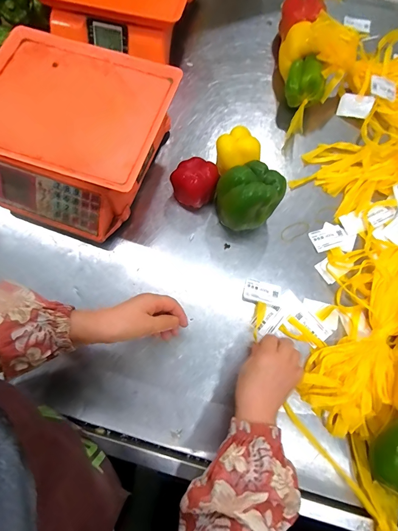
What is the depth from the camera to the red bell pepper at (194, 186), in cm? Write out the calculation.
Edges: (194, 157), (194, 210)
True size across the line of sight: about 9.3 cm
Size in the image = 210 - 157 = 53 px
Focal length: about 300 px
Depth = focal length * true size / size in the image = 300 * 9.3 / 53 = 52.6 cm
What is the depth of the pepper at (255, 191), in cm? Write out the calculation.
Edges: (215, 194), (285, 194)
True size across the line of sight: about 11.6 cm
Size in the image = 285 - 215 = 70 px
Depth = focal length * true size / size in the image = 300 * 11.6 / 70 = 49.7 cm
